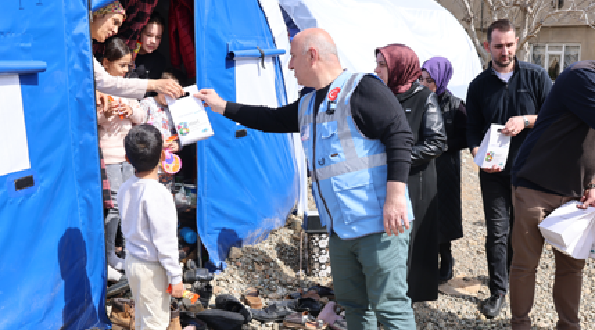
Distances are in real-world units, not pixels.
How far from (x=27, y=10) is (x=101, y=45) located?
55.6 inches

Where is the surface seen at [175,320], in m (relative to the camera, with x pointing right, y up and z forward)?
(-0.75, -0.96, 3.50)

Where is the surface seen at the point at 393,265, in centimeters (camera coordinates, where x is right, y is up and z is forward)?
(45, -47, 269)

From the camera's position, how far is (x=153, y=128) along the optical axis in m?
2.92

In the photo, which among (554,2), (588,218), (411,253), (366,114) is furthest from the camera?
(554,2)

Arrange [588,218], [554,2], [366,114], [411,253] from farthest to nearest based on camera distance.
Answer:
[554,2] → [411,253] → [588,218] → [366,114]

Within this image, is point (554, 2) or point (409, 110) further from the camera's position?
point (554, 2)

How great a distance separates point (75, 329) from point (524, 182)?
2.81 metres

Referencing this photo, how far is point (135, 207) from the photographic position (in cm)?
287

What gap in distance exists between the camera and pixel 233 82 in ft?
15.8

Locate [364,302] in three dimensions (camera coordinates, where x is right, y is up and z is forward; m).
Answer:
(0.34, -0.71, 2.94)

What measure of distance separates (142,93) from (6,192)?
1.09 meters

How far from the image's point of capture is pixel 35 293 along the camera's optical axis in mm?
3175

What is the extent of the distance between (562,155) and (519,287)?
2.69ft

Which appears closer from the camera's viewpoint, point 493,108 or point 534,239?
point 534,239

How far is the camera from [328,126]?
268 cm

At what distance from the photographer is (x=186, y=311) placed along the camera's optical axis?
12.4 ft

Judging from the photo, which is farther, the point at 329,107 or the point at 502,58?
the point at 502,58

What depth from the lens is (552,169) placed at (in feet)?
10.6

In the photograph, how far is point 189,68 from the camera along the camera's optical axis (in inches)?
196

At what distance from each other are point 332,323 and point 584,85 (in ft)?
6.68

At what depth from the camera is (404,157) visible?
2590mm

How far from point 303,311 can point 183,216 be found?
147cm
